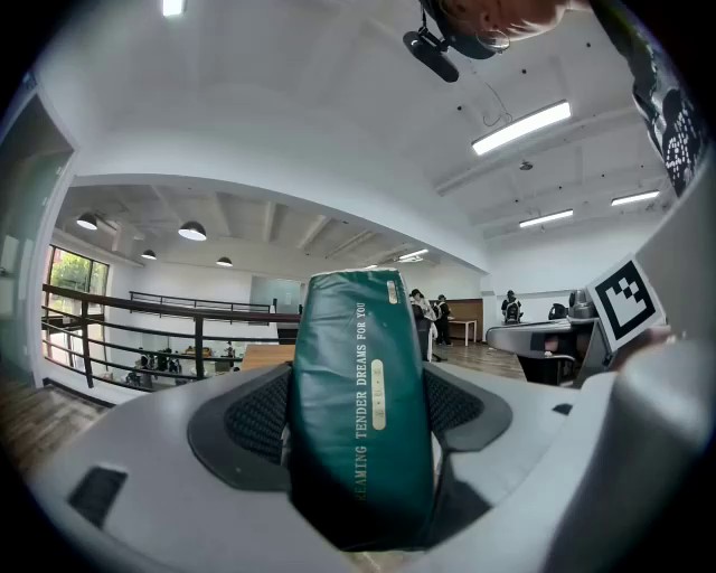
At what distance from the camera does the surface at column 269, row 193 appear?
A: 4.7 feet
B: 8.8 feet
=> A
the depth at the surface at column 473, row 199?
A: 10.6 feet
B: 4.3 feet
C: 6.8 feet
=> A
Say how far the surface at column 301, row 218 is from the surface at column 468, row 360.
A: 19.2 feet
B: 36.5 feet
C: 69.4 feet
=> A
